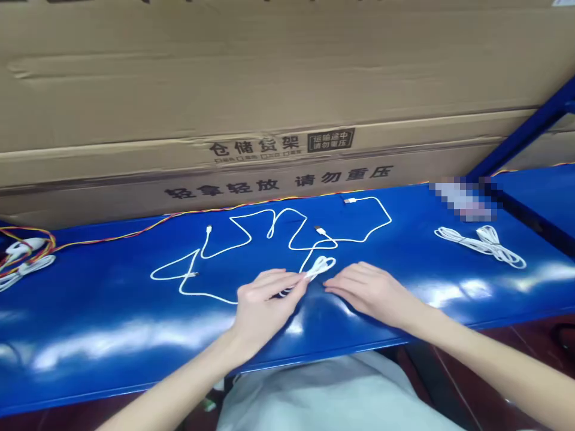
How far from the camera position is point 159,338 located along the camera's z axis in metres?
0.31

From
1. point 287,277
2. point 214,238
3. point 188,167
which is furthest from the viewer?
point 214,238

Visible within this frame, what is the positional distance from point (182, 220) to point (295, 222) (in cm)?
26.9

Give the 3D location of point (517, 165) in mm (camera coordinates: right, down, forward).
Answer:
(623, -181, 464)

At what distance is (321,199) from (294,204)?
70mm

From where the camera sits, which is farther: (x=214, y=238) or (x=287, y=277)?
(x=214, y=238)

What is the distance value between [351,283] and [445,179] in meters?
0.47

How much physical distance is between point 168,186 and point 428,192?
24.20 inches

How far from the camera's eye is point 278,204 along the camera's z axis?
48.0cm

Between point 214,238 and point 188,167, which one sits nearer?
point 188,167

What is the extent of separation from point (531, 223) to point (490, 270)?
0.540ft

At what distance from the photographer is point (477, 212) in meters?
0.40

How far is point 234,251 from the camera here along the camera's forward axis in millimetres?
396

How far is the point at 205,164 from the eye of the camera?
342mm

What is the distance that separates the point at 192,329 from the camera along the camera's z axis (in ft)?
1.03

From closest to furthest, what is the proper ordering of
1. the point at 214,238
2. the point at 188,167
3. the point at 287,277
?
1. the point at 287,277
2. the point at 188,167
3. the point at 214,238

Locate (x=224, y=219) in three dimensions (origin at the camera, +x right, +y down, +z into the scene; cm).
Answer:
(-14.5, 1.2, 46.1)

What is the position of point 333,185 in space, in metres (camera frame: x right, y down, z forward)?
(0.114, -0.098, 0.458)

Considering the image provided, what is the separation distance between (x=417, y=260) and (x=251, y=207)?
1.325ft

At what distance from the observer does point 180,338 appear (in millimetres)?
306

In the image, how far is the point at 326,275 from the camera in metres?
0.36

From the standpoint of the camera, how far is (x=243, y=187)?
0.42m
